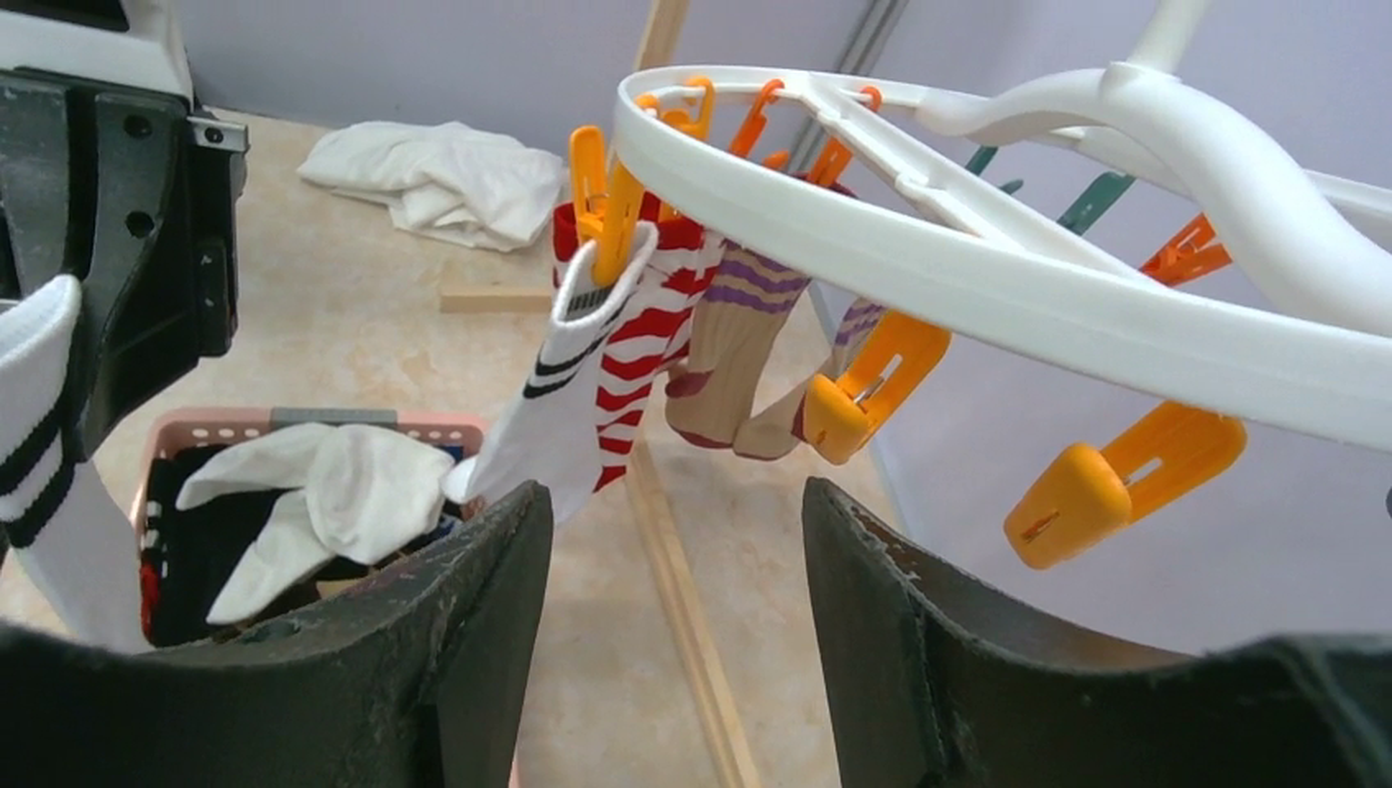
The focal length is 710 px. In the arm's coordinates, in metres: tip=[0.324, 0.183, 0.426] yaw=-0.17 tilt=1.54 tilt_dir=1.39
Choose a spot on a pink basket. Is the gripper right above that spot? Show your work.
Pink basket: pixel (191, 427)
Where the gripper would land: below the picture
Gap right in the picture ≈ -0.210 m
Gap up in the picture ≈ 0.193 m
Picture right, in the arm's axes = (cos(yaw), sin(yaw)) = (cos(-0.17), sin(-0.17)) = (0.986, -0.169)
Picture up, in the arm's axes = (-sin(yaw), cos(yaw)) = (0.169, 0.986)
Move = gap right * picture right + gap up * picture up = -0.210 * (0.986, -0.169) + 0.193 * (0.169, 0.986) = (-0.174, 0.226) m
Goal = tip + move = (0.324, 0.183) + (-0.174, 0.226) = (0.150, 0.409) m
Length of the move = sqrt((-0.174)^2 + 0.226^2) = 0.285 m
Lined up (within 0.02 m)? 0.285 >= 0.02, so no
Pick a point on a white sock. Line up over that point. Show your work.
White sock: pixel (69, 532)
Where the gripper would land: below the picture
Gap right in the picture ≈ -0.148 m
Gap up in the picture ≈ 0.024 m
Picture right, in the arm's axes = (cos(yaw), sin(yaw)) = (cos(-0.17), sin(-0.17)) = (0.986, -0.169)
Picture up, in the arm's axes = (-sin(yaw), cos(yaw)) = (0.169, 0.986)
Move = gap right * picture right + gap up * picture up = -0.148 * (0.986, -0.169) + 0.024 * (0.169, 0.986) = (-0.142, 0.049) m
Goal = tip + move = (0.324, 0.183) + (-0.142, 0.049) = (0.182, 0.232) m
Length of the move = sqrt((-0.142)^2 + 0.049^2) = 0.150 m
Already lined up (within 0.02 m)? 0.150 >= 0.02, so no
